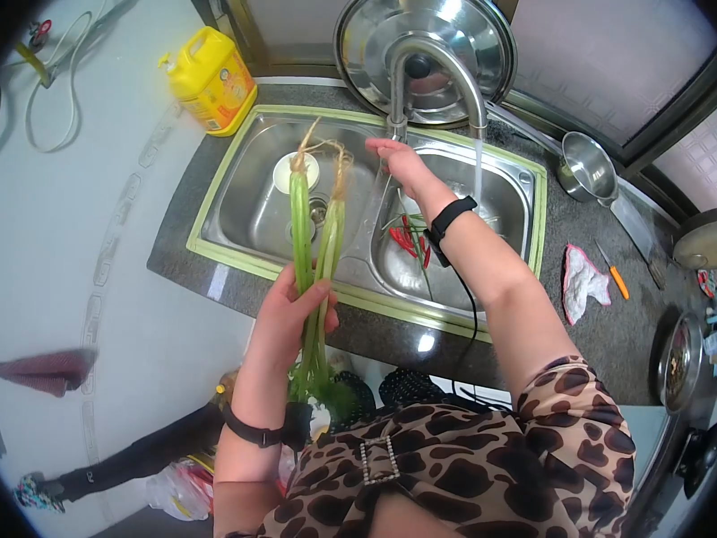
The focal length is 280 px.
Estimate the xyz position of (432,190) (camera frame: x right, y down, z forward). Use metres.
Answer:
(0.104, -0.110, 0.368)

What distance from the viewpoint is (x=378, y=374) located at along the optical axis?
114.4 centimetres

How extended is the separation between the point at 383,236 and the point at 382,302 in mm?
194

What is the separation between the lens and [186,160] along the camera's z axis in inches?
23.66

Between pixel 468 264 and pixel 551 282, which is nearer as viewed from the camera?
pixel 468 264

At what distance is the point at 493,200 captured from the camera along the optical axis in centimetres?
61.9

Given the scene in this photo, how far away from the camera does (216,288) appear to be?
0.540 metres

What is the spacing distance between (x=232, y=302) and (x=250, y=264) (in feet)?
0.296

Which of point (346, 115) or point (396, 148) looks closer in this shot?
point (396, 148)

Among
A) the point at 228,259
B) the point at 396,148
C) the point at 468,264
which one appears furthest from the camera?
the point at 228,259

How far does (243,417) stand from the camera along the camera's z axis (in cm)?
26.3

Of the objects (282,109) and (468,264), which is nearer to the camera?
(468,264)

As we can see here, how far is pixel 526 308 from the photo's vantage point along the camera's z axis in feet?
0.815

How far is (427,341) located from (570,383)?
319 millimetres

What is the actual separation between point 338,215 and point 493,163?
16.68 inches

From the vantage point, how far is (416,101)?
561 millimetres

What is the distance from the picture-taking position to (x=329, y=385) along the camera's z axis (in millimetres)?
393

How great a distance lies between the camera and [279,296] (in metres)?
0.297

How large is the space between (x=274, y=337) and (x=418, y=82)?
0.534m

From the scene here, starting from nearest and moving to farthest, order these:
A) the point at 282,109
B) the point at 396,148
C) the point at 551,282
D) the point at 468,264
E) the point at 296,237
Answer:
1. the point at 296,237
2. the point at 468,264
3. the point at 396,148
4. the point at 551,282
5. the point at 282,109

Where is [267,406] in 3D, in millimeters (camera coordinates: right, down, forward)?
(-104, 155, 273)

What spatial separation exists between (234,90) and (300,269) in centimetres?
55.2

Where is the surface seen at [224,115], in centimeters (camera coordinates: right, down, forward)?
(-32.7, -37.1, 53.4)
